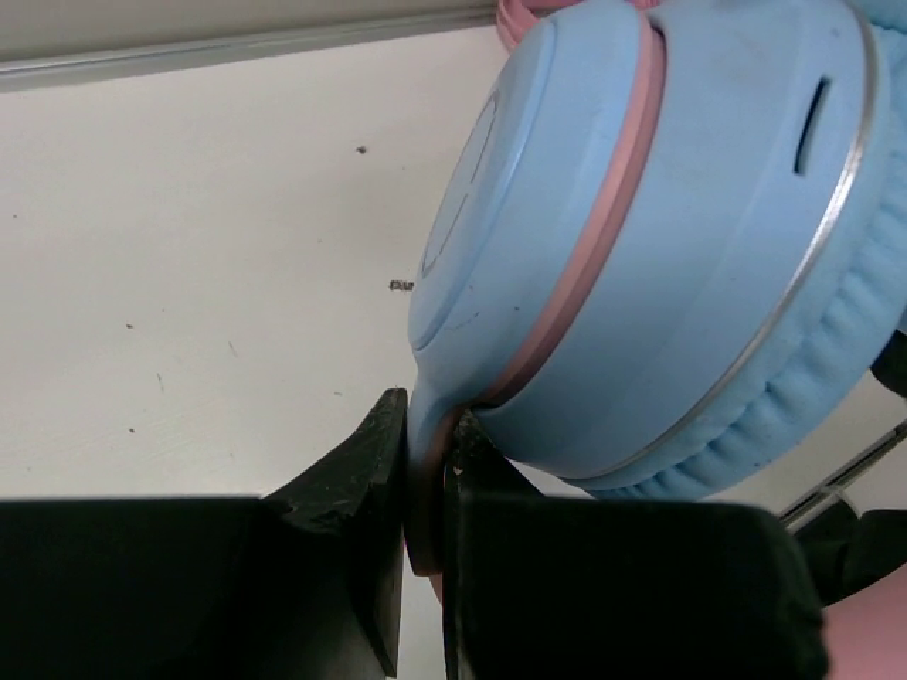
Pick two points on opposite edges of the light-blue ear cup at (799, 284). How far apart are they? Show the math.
Actual span ≈ 4.5 cm
Edges: (635, 212), (895, 327)
Span in the image = sqrt((895 - 635)^2 + (327 - 212)^2) = 284 px
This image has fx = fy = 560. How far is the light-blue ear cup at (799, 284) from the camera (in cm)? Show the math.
Distance from the camera = focal length * actual span / span in the image = 560 * 4.5 / 284 = 8.9 cm
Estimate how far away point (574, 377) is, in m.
0.095
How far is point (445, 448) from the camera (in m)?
0.108
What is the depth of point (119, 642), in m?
0.029
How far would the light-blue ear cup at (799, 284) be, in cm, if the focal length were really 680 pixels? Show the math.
Distance from the camera = focal length * actual span / span in the image = 680 * 4.5 / 284 = 10.8 cm
